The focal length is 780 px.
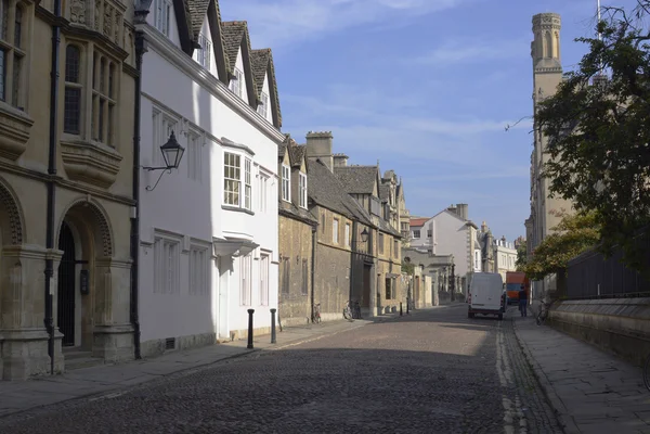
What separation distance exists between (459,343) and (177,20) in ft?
42.1

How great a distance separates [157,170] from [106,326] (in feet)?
14.9

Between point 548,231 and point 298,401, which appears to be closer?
point 298,401

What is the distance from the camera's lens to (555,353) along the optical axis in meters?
20.4

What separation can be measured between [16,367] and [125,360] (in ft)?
13.9

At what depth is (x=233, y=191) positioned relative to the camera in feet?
85.9

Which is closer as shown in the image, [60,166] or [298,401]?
[298,401]

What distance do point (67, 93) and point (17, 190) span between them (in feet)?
9.47

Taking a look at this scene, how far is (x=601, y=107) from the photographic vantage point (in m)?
13.7

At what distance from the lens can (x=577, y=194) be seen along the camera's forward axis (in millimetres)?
13242

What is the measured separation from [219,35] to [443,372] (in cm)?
1442

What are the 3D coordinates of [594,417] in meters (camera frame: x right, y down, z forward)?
(3.48, 2.59, 10.15)

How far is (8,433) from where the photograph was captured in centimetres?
884

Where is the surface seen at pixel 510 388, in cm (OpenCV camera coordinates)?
(320, 296, 1352)

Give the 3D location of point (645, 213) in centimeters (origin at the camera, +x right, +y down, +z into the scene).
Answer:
(529, -6, 1295)

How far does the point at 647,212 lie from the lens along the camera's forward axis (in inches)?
518

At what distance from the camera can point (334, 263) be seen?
142ft

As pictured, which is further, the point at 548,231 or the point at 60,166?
the point at 548,231

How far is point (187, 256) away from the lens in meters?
22.7

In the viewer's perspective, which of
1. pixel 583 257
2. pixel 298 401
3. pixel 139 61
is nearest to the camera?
pixel 298 401

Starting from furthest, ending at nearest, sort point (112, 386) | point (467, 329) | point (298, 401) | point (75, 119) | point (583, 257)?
point (467, 329), point (583, 257), point (75, 119), point (112, 386), point (298, 401)

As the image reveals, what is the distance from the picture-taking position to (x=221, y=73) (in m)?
26.0

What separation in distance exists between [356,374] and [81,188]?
678cm
